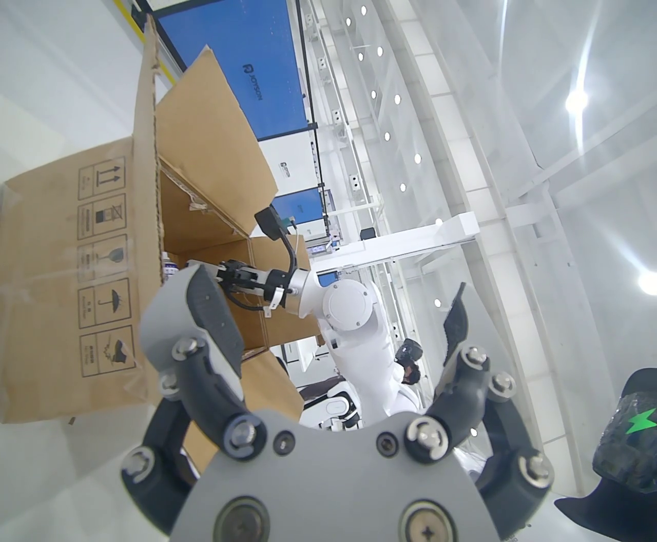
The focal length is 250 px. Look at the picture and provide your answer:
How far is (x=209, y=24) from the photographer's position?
67.34 inches

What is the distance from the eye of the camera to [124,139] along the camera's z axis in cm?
21.5

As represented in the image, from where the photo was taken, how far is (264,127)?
2.73 metres

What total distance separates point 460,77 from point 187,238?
243.21 inches

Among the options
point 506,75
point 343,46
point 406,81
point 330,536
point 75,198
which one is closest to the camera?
point 330,536

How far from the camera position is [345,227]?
694.2cm

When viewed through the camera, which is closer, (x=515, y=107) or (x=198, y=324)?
(x=198, y=324)

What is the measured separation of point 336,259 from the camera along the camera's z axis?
6.04 m

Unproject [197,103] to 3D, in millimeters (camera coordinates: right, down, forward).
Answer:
(-147, -177, 250)

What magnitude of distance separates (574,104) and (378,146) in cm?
465.0

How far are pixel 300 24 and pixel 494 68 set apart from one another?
383.0 centimetres

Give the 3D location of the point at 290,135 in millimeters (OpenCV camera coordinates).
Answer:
(-534, -1626, 2905)

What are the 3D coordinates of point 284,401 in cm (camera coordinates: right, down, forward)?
(-7.8, 20.1, 37.3)

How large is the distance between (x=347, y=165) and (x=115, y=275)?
7.28 meters

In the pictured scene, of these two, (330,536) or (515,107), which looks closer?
(330,536)

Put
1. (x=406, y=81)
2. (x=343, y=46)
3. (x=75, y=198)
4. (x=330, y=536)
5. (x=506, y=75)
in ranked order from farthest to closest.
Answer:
(x=343, y=46), (x=406, y=81), (x=506, y=75), (x=75, y=198), (x=330, y=536)

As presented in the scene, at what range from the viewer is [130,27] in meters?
1.44

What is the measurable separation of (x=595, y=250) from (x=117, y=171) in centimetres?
506.4

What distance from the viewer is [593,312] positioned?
351.1 centimetres

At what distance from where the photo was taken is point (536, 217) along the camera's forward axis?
13.703ft

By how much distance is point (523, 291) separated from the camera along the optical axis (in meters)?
4.47

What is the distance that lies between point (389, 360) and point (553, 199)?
504.6cm

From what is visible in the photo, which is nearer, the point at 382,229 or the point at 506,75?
the point at 506,75
